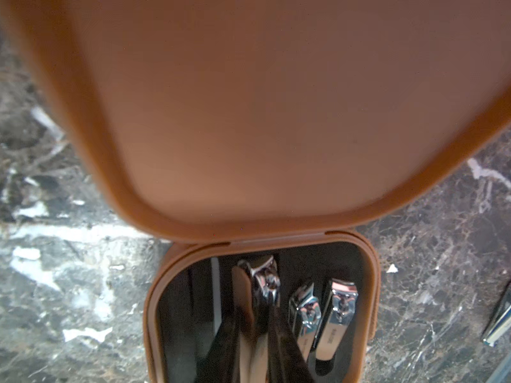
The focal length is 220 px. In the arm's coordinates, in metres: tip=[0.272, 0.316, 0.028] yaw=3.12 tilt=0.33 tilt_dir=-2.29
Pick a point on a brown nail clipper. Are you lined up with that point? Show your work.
Brown nail clipper: at (264, 279)
Where the gripper would land: (254, 319)
Offset right in the image ~ 0.004 m
Offset up in the image ~ 0.019 m
Image right, in the arm's axes = (cos(yaw), sin(yaw)) = (cos(3.12), sin(3.12)) = (-1.000, 0.022)
Image up, in the arm's axes = (-sin(yaw), cos(yaw)) = (-0.022, -1.000)
Move = offset right * image right + offset up * image up = 0.004 * (-1.000, 0.022) + 0.019 * (-0.022, -1.000) = (-0.004, -0.019) m
Goal = tip + move = (0.272, 0.316) + (-0.004, -0.019) = (0.268, 0.297) m
Distance to move = sqrt((-0.004)**2 + (-0.019)**2) = 0.019 m
Lined up (within 0.02 m)? 0.019 < 0.02, so yes
